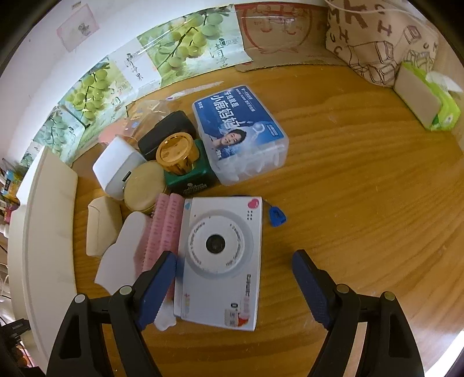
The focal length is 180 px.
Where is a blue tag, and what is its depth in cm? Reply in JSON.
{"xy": [277, 216], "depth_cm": 12.9}
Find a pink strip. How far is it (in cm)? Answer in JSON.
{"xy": [166, 230], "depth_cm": 12.2}
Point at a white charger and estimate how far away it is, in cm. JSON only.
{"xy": [117, 168], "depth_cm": 14.6}
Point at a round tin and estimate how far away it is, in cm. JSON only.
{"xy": [145, 188], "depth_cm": 14.5}
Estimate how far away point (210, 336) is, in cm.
11.0
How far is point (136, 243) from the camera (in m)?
0.127
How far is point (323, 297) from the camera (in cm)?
6.6
